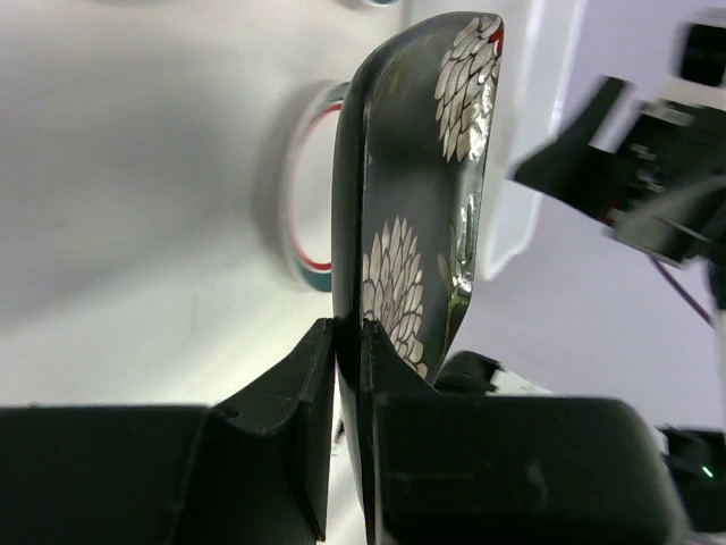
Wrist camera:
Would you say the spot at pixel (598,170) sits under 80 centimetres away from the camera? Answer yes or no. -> Yes.
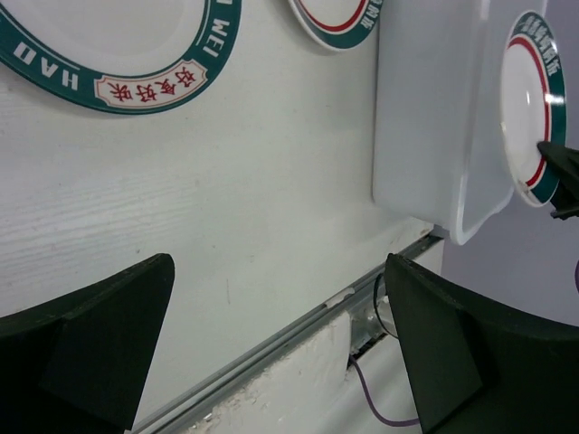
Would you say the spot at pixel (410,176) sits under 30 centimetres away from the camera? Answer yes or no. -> No.
